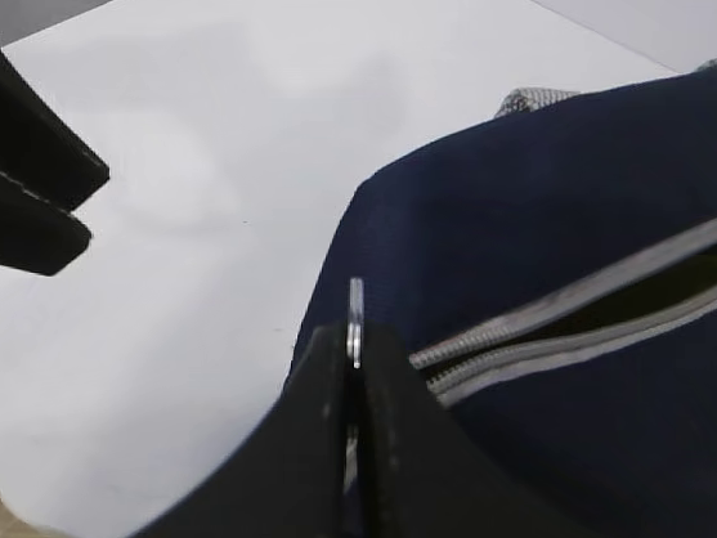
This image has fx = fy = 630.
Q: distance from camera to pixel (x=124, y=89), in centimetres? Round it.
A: 57 centimetres
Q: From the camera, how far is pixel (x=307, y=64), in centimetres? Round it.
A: 60 centimetres
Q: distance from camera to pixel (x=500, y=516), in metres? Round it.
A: 0.06 metres
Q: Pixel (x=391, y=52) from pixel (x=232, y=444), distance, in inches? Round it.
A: 16 inches
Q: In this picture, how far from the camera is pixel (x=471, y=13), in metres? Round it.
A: 0.65 metres
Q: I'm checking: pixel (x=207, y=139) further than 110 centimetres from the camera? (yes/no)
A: no
